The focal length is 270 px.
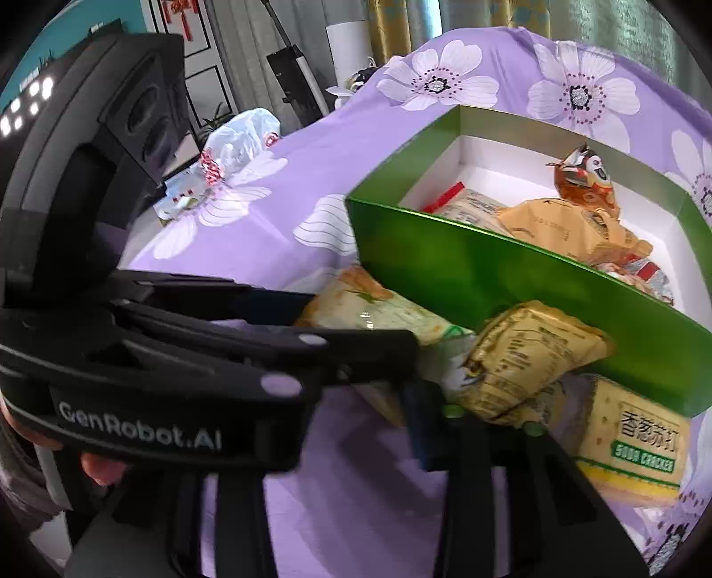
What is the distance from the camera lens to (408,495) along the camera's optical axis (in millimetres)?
93

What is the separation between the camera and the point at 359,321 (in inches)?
4.62

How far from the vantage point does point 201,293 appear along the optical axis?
0.11m

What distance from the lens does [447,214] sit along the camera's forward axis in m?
0.19

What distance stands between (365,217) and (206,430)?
0.342 feet

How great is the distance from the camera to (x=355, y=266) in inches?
5.61

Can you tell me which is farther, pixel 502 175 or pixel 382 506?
pixel 502 175

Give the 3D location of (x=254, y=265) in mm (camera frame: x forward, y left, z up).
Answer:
(202, 80, 20)

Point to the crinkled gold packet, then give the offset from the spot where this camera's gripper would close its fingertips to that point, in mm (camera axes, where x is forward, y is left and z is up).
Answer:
(530, 356), offset (-51, -58, 14)

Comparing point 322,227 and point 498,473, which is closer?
point 498,473

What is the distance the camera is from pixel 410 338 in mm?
97

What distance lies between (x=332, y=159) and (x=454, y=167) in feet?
0.46

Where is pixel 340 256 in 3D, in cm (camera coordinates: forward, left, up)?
(19.4, 1.2, 2.4)

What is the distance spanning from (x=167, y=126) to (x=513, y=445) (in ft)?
0.56

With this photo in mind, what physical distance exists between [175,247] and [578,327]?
327mm

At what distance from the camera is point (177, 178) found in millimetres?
736

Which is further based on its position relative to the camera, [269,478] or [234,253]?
[234,253]

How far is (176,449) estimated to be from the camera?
3.4 cm
